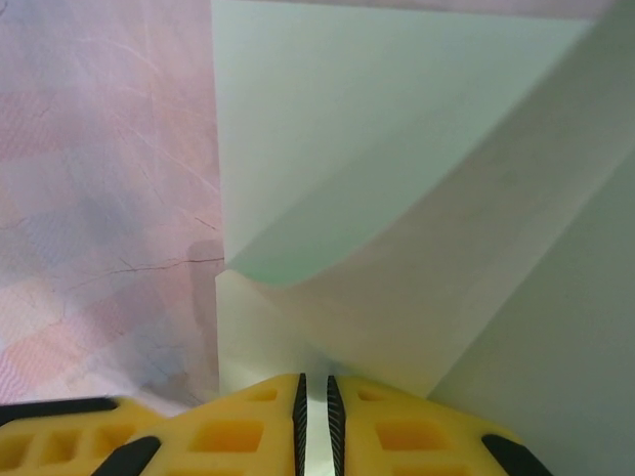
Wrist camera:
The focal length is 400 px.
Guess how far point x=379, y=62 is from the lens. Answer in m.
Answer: 0.059 m
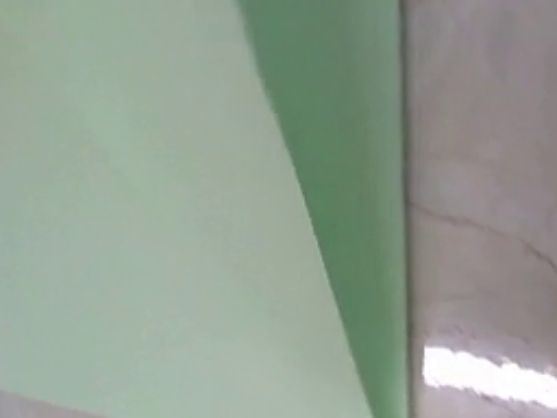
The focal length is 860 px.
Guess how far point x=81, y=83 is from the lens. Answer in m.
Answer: 0.152 m
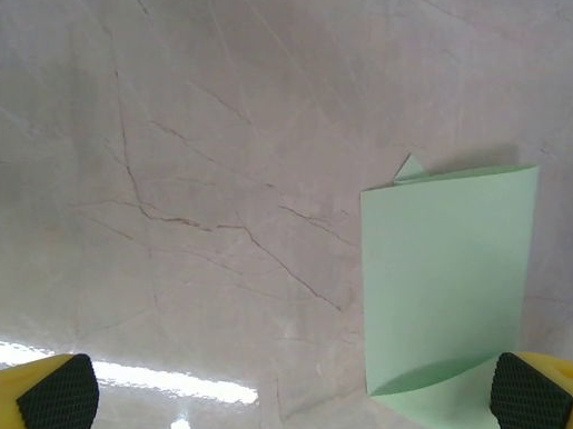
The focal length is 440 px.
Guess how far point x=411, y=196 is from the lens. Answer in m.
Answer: 0.189 m
